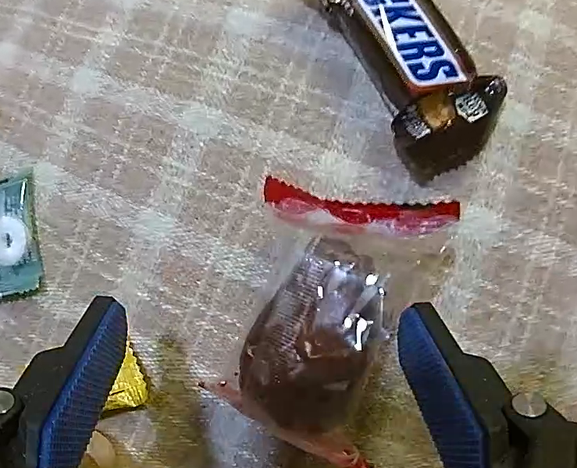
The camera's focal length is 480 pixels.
Prompt: Depth to the surface at 48,318, please.
(1) 15.2 cm (2) 4.6 cm (3) 8.4 cm
Response: 1

Prompt: what is distance of the surface at 457,303 to the camera
(1) 8.9 cm (2) 13.9 cm
Response: 2

Prompt: In this picture, how far from the camera is the surface at 268,61?
(1) 31.4 cm (2) 64.5 cm (3) 15.3 cm (4) 132.4 cm
Response: 3

Prompt: please estimate depth for the surface at 318,169
(1) 8.0 cm (2) 14.8 cm (3) 4.4 cm (4) 27.2 cm
Response: 2

Prompt: the depth at the surface at 394,433?
(1) 8.0 cm (2) 23.6 cm (3) 4.6 cm (4) 13.7 cm
Response: 4

